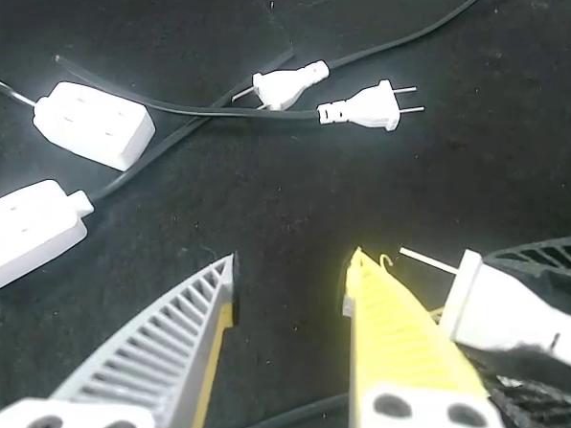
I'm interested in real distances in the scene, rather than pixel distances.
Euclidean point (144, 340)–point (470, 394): 6.3cm.
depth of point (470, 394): 7.5cm.
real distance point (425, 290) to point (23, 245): 16.9cm.
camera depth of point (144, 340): 9.0cm.
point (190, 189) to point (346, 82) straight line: 10.2cm.
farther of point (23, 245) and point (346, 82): Point (346, 82).
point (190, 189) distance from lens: 20.8cm.
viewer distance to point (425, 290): 19.2cm.
